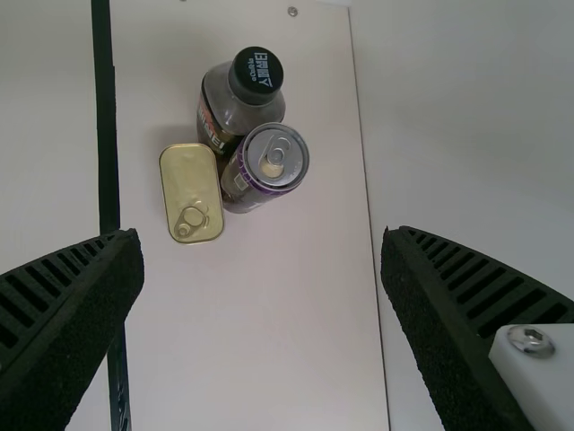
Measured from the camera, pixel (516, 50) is 27.3 cm away.
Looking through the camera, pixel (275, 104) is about 29.5 cm away.
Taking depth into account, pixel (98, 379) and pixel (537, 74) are 46.7 cm apart.
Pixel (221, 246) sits 40.1 cm from the camera.
